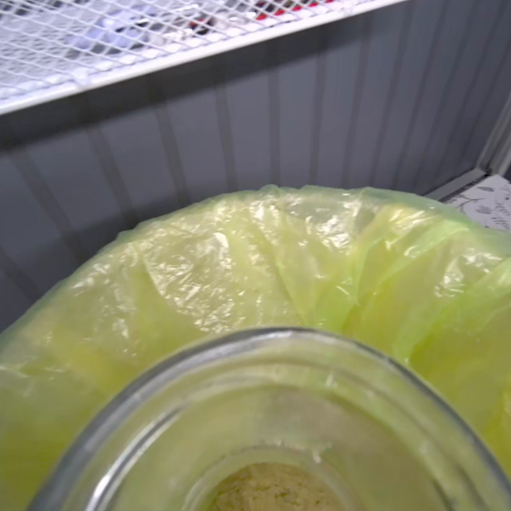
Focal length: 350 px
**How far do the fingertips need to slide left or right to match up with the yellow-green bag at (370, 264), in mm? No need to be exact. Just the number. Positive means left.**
-55

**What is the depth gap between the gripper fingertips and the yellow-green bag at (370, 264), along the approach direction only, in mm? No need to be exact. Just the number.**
120

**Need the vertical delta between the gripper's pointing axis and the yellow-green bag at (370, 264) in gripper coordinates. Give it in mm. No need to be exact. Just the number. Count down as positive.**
-6

